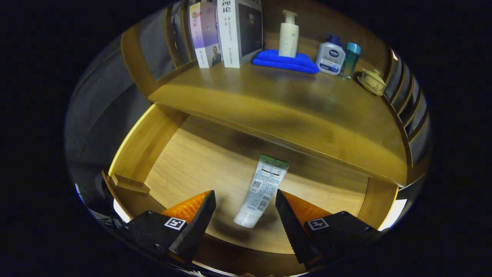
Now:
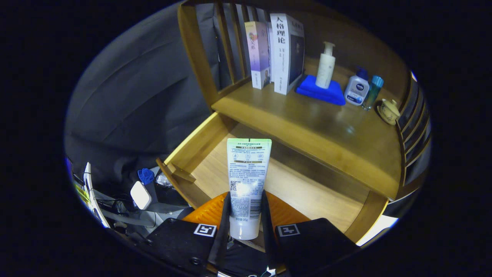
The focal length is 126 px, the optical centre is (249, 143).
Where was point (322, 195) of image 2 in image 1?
[310, 192]
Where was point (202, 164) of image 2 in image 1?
[153, 170]
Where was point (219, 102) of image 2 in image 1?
[157, 91]
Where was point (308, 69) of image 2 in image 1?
[270, 43]
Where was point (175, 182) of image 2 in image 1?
[117, 198]
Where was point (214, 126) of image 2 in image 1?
[155, 122]
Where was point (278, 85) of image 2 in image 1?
[228, 58]
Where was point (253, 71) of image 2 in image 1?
[197, 49]
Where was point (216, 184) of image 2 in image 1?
[170, 193]
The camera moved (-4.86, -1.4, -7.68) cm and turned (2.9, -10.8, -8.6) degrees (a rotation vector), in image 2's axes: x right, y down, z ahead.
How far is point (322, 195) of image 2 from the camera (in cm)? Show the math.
In image 1: (310, 192)
Lens distortion: too large to triangulate
Depth ≈ 23.6 cm
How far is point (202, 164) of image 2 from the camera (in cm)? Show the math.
In image 1: (153, 170)
Lens distortion: too large to triangulate
Depth ≈ 32.2 cm
